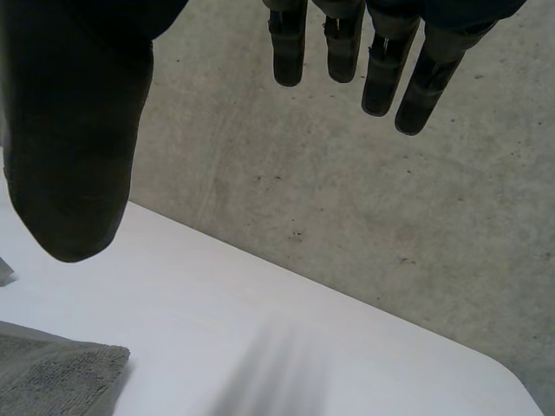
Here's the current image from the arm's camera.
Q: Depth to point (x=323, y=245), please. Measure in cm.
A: 66.8 cm.
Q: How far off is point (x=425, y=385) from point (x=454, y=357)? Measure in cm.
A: 13.0 cm.
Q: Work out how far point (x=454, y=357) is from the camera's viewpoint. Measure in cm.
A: 57.6 cm.
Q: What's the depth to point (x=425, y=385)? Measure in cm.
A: 48.3 cm.
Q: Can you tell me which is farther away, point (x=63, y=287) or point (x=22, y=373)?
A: Point (x=63, y=287).
